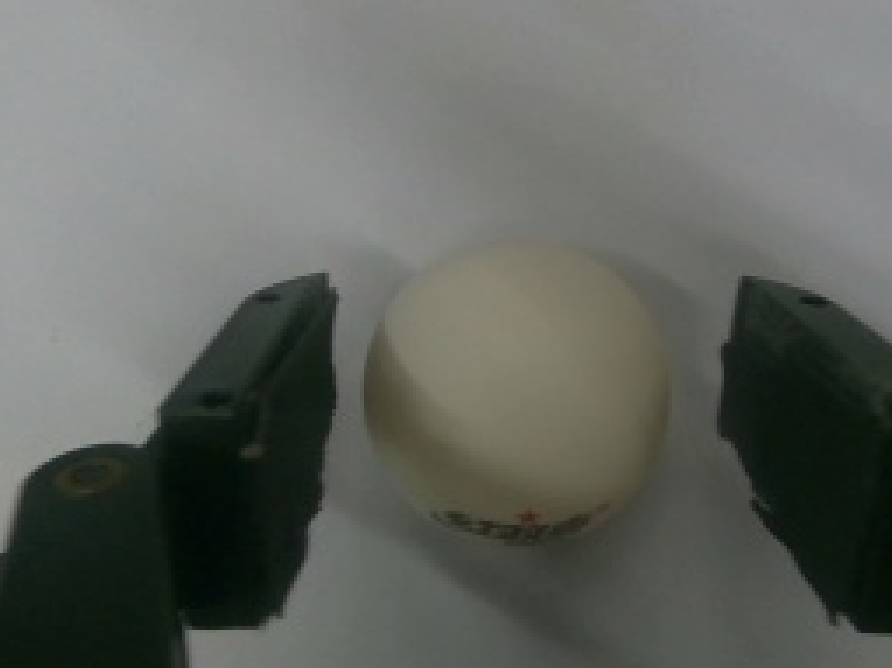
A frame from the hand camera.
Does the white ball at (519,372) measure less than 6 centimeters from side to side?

yes

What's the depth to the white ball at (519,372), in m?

0.082 meters

